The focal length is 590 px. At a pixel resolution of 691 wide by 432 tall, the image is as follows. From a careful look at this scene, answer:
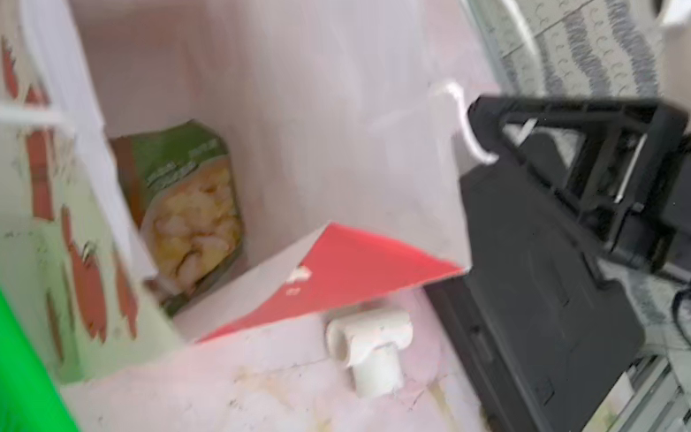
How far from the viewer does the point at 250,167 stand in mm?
392

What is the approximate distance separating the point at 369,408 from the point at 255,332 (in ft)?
0.357

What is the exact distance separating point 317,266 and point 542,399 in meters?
0.346

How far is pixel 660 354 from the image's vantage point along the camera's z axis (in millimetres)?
678

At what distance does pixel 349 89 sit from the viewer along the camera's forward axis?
0.909 ft

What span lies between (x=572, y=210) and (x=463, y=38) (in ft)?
1.352

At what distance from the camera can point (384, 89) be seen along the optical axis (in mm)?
253

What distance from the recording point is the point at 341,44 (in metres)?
0.275

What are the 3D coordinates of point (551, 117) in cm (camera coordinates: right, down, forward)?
(9.1, -4.0, 24.9)

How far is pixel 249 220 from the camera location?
1.331 feet

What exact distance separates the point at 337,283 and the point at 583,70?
50.4cm

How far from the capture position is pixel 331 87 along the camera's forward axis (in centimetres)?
28.9

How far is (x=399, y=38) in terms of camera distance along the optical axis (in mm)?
240

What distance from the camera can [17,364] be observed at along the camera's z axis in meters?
0.289

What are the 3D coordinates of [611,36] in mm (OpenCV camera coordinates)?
(281, -177, 587)

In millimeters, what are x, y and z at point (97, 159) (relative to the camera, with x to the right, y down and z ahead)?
(-65, -15, 173)
